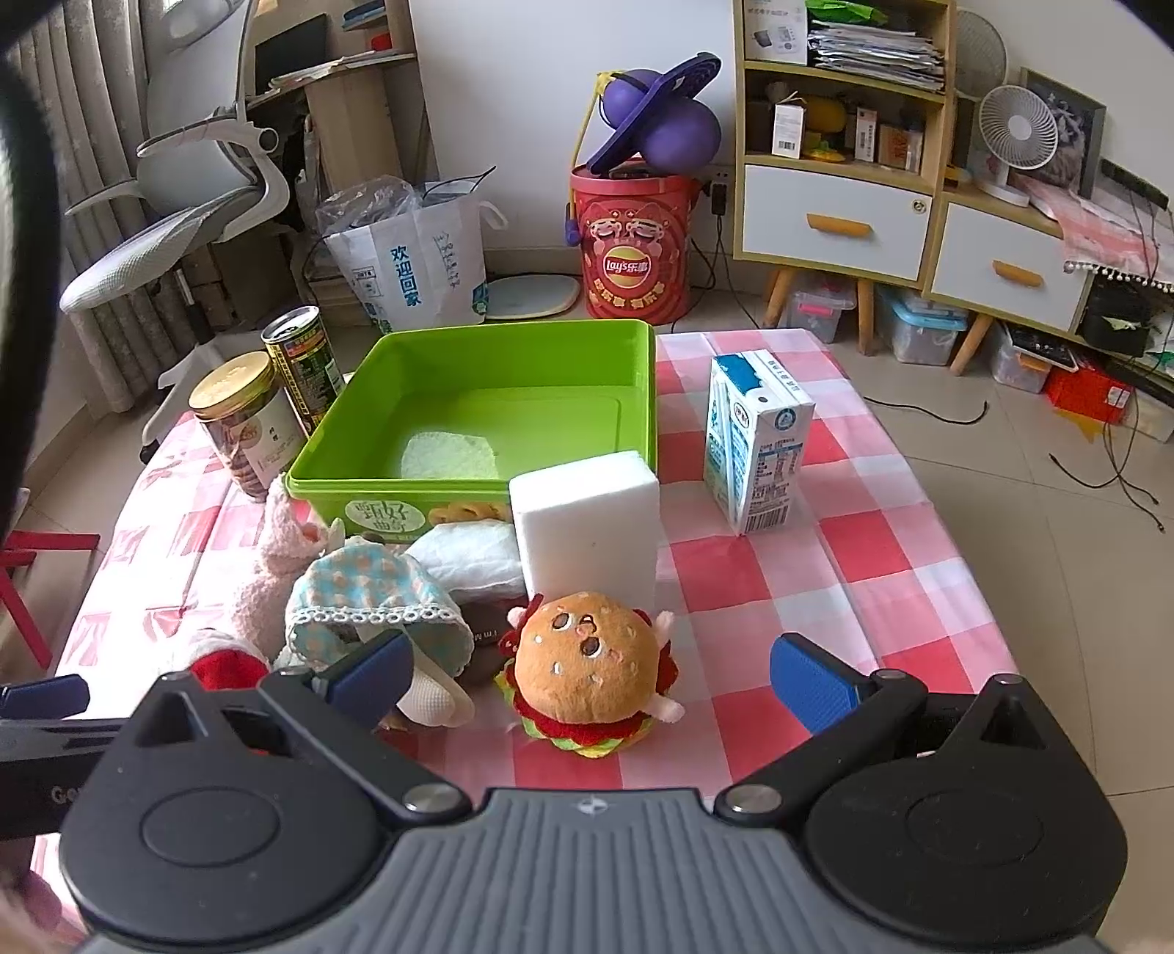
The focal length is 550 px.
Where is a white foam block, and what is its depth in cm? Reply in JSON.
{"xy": [587, 529], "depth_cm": 26.1}
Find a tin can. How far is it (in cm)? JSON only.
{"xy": [301, 360], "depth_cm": 38.2}
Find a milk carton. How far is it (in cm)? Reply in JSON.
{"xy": [756, 439], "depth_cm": 29.9}
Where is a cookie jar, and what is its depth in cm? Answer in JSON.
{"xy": [243, 425], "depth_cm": 37.2}
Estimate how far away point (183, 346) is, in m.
1.29
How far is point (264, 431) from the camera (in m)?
0.39
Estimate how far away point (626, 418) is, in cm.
45.1
